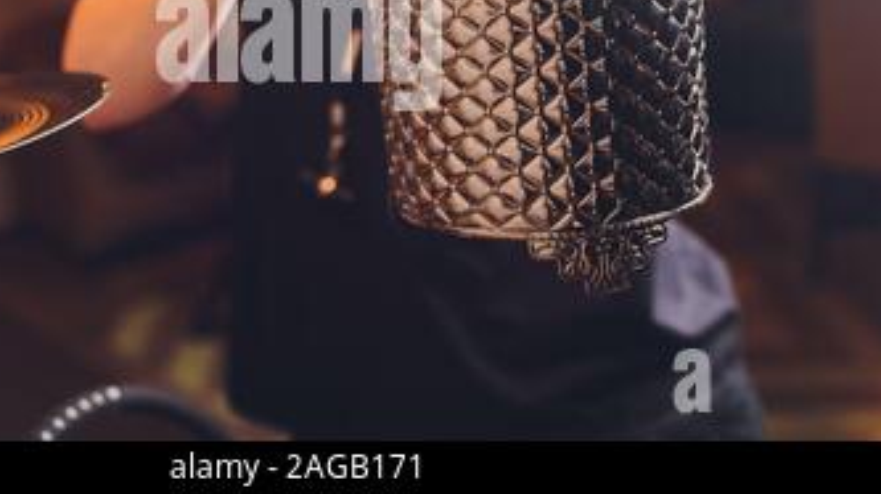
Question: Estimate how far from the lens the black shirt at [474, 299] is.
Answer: 138.4 centimetres.

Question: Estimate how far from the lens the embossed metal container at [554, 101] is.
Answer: 75.8 centimetres.

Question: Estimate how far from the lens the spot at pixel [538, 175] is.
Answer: 76.7 centimetres.

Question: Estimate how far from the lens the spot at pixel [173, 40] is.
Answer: 132.4 centimetres.

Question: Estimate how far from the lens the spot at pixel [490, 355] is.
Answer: 138.9 centimetres.

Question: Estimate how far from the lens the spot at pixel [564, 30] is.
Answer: 75.2 centimetres.

